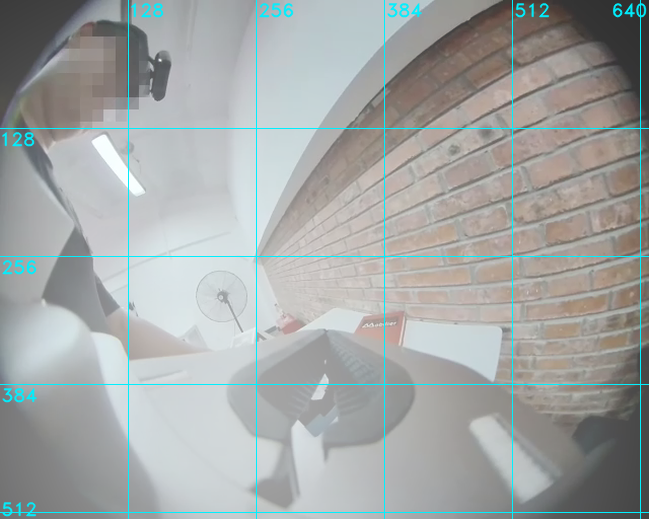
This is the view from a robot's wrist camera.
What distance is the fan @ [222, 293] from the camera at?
2.04 meters.
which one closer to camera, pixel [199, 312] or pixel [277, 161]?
Pixel [277, 161].
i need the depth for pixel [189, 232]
2.26 meters.
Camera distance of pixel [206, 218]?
2.45 meters.
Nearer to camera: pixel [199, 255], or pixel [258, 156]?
Pixel [258, 156].
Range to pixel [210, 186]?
2.45 meters.
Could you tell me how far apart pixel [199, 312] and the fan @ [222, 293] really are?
0.82 meters.
